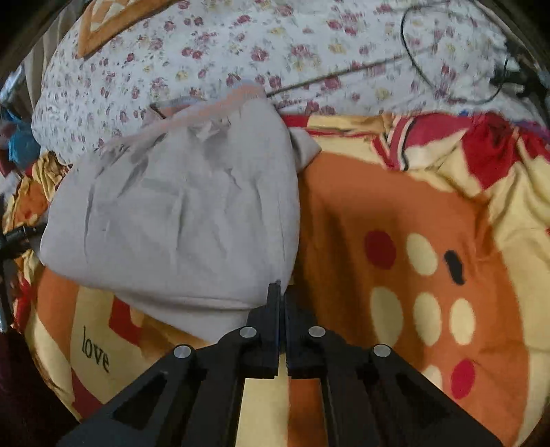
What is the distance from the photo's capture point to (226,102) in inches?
8.90

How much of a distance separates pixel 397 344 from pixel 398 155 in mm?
201

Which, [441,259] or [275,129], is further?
[275,129]

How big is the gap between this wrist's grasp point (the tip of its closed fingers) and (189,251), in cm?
6.5

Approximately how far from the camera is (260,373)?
0.063m

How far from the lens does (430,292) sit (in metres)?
0.118

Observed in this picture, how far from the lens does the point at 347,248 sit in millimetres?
142

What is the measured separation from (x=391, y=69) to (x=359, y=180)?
8.68 inches

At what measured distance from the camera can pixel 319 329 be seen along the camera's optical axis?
77mm

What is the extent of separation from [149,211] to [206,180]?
0.177ft

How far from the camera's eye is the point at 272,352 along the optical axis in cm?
6.9

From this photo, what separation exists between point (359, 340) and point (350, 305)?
23mm

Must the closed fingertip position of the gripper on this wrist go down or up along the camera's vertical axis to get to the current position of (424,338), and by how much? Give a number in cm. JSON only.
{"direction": "down", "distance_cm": 3.1}

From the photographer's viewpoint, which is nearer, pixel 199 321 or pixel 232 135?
pixel 199 321

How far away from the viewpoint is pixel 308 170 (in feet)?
0.672

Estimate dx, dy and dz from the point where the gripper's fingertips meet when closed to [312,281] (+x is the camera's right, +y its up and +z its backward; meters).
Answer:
(0.021, 0.007, -0.001)

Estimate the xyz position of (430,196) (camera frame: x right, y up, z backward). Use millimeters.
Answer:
(157, 39, -175)

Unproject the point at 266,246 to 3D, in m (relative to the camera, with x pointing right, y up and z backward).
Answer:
(-0.008, -0.007, -0.128)

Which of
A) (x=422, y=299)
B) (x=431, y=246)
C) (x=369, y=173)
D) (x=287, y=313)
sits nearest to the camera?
(x=287, y=313)

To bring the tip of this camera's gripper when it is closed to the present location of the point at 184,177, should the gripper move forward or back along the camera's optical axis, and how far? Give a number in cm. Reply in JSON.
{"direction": "forward", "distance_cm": 3.4}

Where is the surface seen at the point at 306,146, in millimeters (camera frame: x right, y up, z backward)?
(30, 93, -209)

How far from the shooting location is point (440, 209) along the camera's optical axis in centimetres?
16.3

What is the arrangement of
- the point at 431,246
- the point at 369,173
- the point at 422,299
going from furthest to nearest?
the point at 369,173
the point at 431,246
the point at 422,299

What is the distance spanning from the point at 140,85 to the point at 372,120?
0.422m

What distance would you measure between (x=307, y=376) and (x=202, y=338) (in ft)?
0.253

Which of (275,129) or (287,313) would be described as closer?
(287,313)

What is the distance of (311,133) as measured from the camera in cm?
26.0
